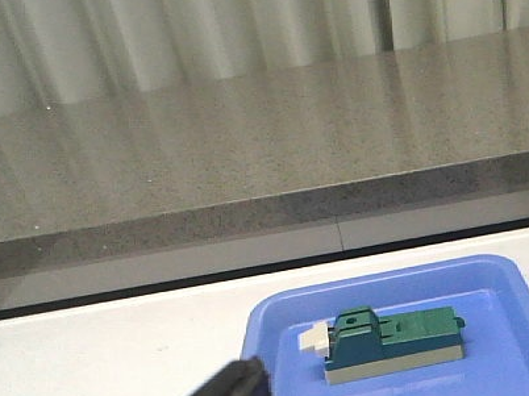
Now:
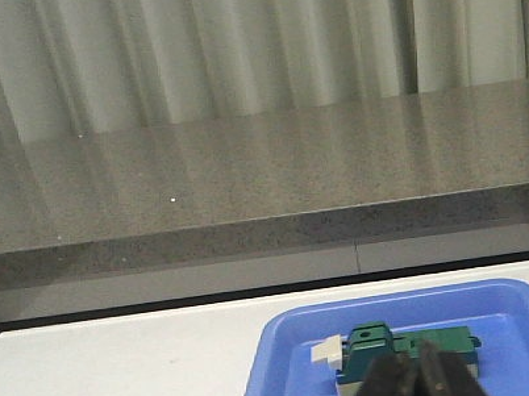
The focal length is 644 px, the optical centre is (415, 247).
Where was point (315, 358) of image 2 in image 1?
[302, 346]
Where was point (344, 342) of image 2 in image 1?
[330, 328]
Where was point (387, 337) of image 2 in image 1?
[373, 322]
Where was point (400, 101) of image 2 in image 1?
[377, 62]
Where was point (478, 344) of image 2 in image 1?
[462, 324]
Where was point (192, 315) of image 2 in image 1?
[178, 299]
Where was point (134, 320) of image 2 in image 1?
[120, 306]
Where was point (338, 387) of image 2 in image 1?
[327, 373]
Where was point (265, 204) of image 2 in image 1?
[243, 184]
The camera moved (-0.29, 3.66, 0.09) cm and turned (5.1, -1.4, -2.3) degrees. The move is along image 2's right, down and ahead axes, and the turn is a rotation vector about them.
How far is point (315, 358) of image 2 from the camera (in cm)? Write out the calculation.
In image 1: (302, 346)
Lens distortion: small
Corrected for the turn = (302, 346) rotated by (-5.1, 1.4, 2.3) degrees = (311, 401)
Disparity in y = 401 − 358 = 43 px
Pixels from centre = 401 − 247 = 154 px
Depth = (focal length × move down − pixels from centre × move ahead) / disparity = (644 × 3.66 − 154 × 0.09) / 43 = (2357.04 − 13.86) / 43 = 2343.18 / 43 = 54.5 cm
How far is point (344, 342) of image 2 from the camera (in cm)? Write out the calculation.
In image 1: (330, 328)
Lens distortion: small
Corrected for the turn = (330, 328) rotated by (-5.1, 1.4, 2.3) degrees = (340, 383)
Disparity in y = 383 − 342 = 41 px
Pixels from centre = 383 − 247 = 136 px
Depth = (focal length × move down − pixels from centre × move ahead) / disparity = (644 × 3.66 − 136 × 0.09) / 41 = (2357.04 − 12.24) / 41 = 2344.8 / 41 = 57.2 cm
